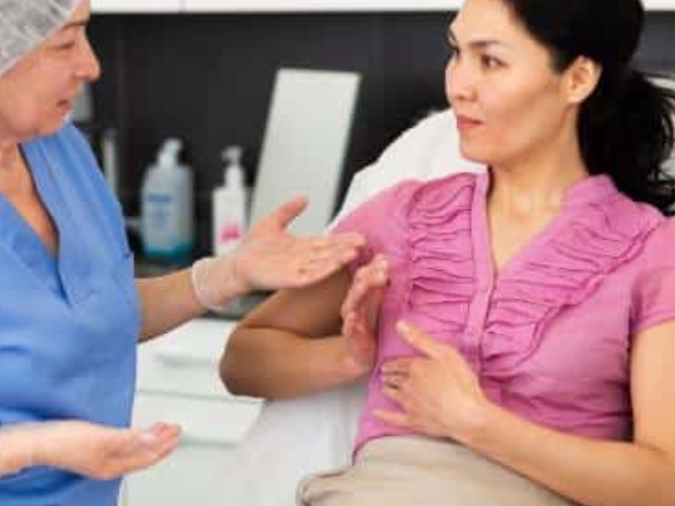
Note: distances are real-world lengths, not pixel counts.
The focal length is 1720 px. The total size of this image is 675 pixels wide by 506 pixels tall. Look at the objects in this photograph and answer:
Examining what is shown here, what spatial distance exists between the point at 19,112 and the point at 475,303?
1.69ft

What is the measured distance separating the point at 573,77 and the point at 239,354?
0.49m

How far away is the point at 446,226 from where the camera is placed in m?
1.90

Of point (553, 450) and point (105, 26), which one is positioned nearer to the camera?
point (553, 450)

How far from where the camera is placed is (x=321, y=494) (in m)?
1.82

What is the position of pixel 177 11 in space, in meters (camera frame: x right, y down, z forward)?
(-0.27, -0.41, 2.89)

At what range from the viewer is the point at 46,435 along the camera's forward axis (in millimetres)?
1560

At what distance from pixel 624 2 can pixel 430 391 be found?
47cm

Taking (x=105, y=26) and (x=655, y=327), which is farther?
(x=105, y=26)

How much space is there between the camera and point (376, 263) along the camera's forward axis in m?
1.77

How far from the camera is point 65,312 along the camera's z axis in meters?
1.70

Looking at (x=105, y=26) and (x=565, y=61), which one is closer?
(x=565, y=61)

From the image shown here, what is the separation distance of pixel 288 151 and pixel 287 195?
3.1 inches

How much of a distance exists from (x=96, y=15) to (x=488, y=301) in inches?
64.7

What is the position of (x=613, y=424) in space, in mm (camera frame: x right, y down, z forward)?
(284, 177, 1782)

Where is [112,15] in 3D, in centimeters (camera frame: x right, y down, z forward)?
(-43, -45, 326)

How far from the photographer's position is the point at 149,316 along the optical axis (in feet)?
6.53

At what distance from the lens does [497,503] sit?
5.60 ft

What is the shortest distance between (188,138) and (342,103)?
448 mm

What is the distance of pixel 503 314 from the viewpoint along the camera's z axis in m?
1.80

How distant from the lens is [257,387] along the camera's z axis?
77.2 inches
